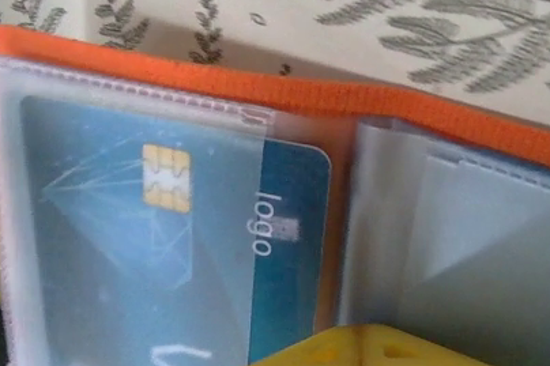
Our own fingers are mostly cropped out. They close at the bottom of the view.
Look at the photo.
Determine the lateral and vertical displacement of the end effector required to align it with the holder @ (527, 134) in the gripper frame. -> 0.9 inches right and 1.7 inches up.
